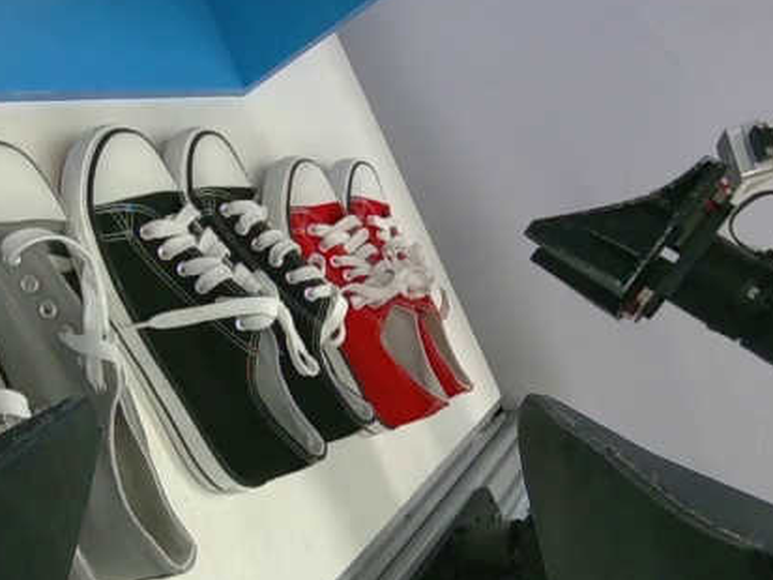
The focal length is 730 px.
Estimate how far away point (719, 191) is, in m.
0.477
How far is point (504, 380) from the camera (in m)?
0.936
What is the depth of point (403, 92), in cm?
90.1
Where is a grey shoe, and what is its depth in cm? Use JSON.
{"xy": [0, 249], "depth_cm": 36.3}
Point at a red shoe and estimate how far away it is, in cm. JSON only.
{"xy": [384, 347], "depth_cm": 61.7}
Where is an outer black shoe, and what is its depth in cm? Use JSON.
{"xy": [204, 165], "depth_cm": 53.0}
